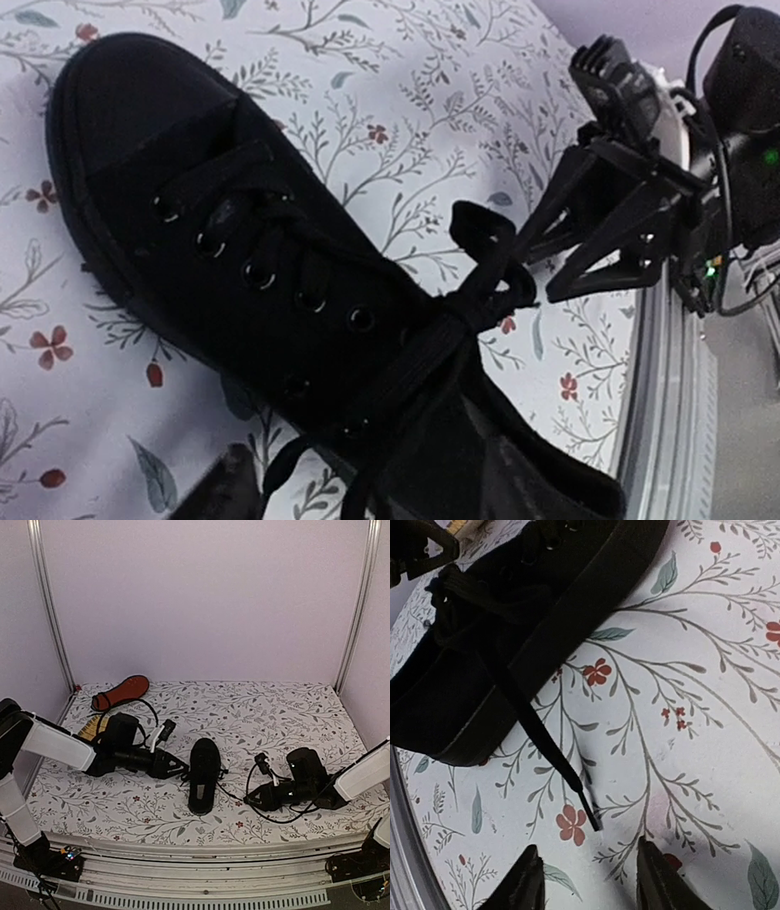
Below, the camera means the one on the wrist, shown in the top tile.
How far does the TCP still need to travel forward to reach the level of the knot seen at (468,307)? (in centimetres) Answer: approx. 5.1 cm
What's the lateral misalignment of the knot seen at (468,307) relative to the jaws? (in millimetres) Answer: right: 28 mm
